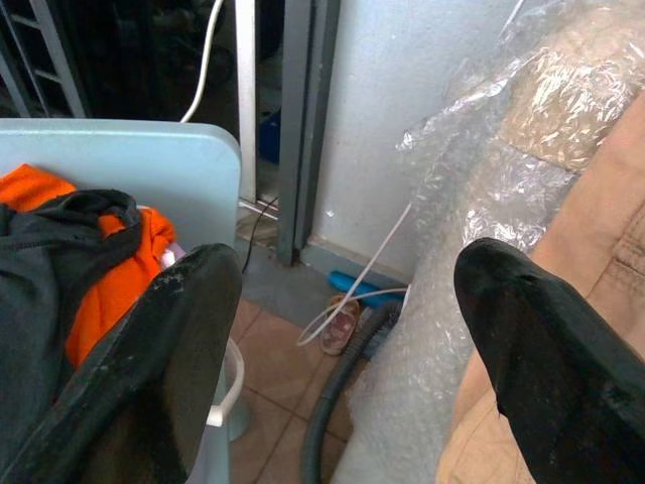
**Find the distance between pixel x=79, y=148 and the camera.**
Approximately 35.3 centimetres.

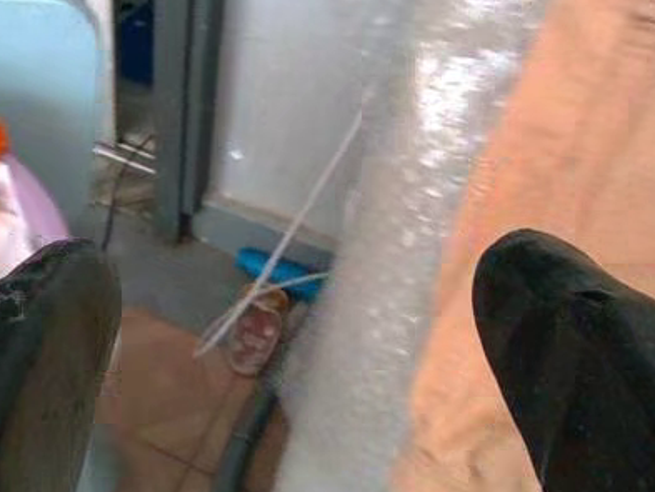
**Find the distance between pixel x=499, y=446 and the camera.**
Approximately 24.7 centimetres.

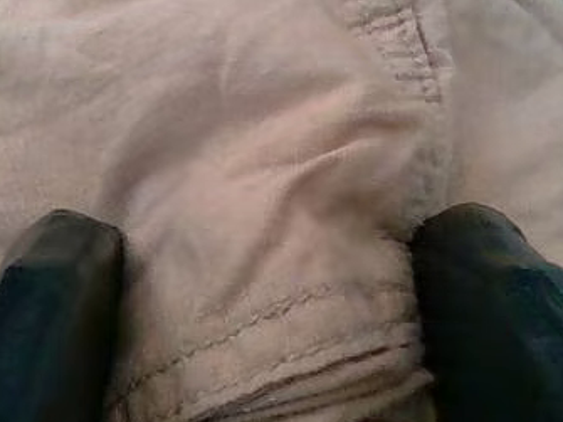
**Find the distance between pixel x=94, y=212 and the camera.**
Approximately 10.1 centimetres.

